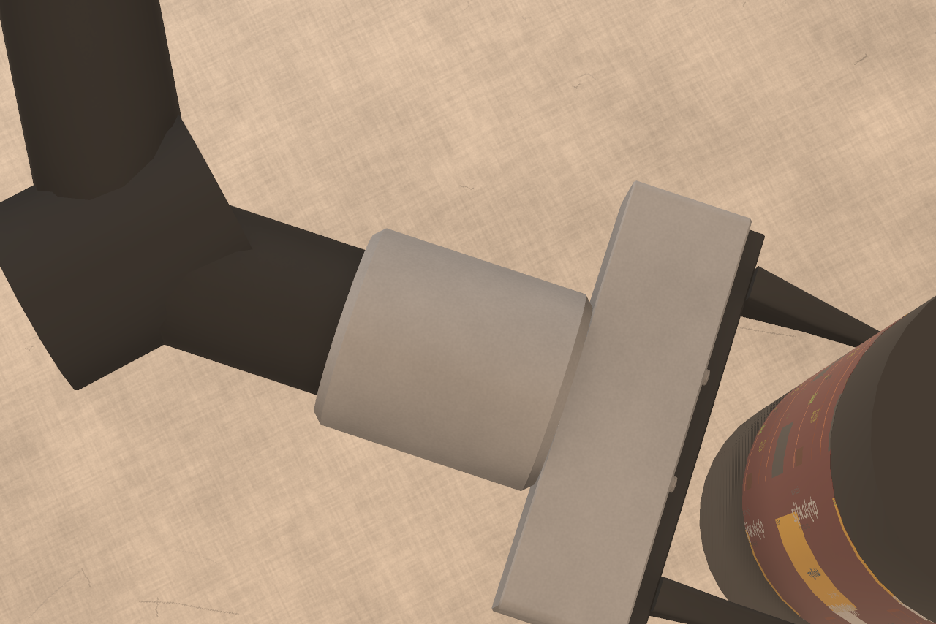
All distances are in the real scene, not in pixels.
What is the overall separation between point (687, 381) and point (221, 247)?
0.144 metres

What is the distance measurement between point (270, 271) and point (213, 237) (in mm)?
19

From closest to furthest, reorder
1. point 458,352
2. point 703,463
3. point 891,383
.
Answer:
point 891,383 → point 458,352 → point 703,463

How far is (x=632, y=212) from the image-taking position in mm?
612

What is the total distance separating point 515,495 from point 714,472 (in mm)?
240

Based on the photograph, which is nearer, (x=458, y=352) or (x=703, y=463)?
(x=458, y=352)

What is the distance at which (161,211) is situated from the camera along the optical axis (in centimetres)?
58.9

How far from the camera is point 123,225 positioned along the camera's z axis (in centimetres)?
58.9

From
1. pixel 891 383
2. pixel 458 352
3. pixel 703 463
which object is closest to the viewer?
pixel 891 383

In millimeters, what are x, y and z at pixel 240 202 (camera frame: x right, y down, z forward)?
(-106, -51, 940)

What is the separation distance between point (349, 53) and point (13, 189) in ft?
0.555

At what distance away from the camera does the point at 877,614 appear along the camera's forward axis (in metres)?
0.529

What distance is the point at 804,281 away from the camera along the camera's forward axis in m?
0.930

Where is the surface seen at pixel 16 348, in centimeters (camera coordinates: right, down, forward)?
(-20.7, 1.7, 92.5)

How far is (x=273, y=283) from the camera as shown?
23.43 inches

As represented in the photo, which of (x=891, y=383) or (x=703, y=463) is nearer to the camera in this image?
(x=891, y=383)

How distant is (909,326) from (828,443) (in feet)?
0.159

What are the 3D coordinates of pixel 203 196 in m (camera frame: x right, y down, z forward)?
(-0.077, -0.034, 0.590)

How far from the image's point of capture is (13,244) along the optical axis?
58.8 centimetres

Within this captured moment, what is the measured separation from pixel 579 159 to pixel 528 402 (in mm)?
372

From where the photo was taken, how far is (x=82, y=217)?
0.589m

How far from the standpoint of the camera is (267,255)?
1.962ft

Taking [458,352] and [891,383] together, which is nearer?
[891,383]
